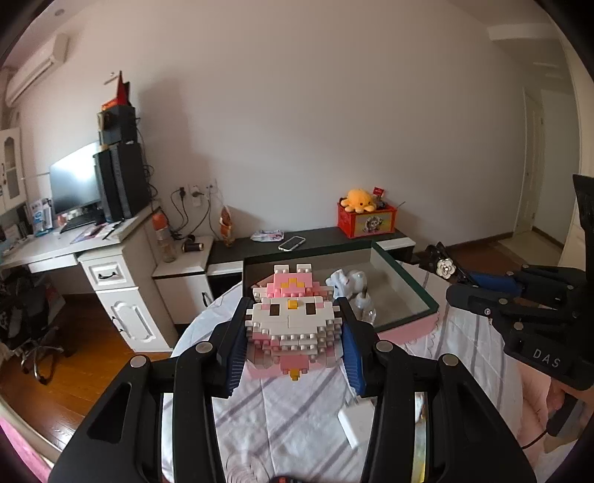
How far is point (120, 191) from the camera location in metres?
0.832

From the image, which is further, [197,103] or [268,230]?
[268,230]

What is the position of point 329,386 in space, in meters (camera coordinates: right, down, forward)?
(0.049, 0.177, 0.244)

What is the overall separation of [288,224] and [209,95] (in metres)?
0.912

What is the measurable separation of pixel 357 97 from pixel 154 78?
48.10 inches

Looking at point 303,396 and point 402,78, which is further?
point 402,78

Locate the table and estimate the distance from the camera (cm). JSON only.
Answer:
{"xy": [297, 415], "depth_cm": 20.8}

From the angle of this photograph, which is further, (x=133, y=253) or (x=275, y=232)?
(x=275, y=232)

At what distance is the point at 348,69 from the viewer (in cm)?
106.0

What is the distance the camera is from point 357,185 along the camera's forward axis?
138.2cm

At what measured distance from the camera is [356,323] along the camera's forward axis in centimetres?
9.1

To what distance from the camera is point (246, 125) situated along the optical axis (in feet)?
3.681

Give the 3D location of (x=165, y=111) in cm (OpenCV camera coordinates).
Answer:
(-70.7, -74.8, 98.6)

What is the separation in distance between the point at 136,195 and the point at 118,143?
0.295 metres

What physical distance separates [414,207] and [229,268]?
53.45 inches

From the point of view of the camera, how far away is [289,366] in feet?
0.290

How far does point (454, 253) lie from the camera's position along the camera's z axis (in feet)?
5.890

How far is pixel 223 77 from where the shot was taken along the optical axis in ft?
3.207
